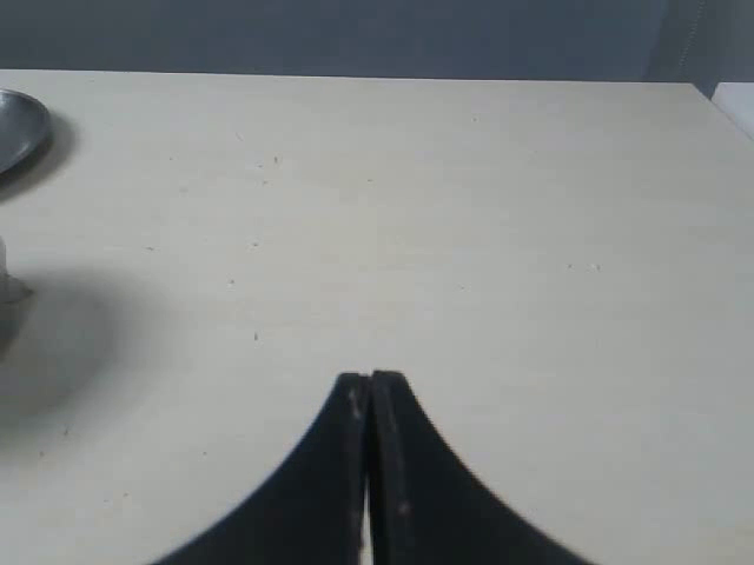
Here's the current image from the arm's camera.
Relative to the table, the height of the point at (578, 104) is 0.0 in.
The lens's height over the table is 10.3 in.
